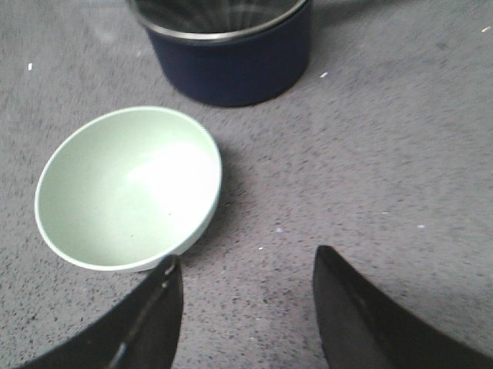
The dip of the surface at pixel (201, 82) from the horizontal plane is 87°.
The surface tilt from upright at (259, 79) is 0°.
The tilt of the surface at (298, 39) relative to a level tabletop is 89°.
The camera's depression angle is 60°.
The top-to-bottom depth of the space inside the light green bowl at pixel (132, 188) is 5.5 cm.
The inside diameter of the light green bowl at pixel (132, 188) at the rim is 13.1 cm.
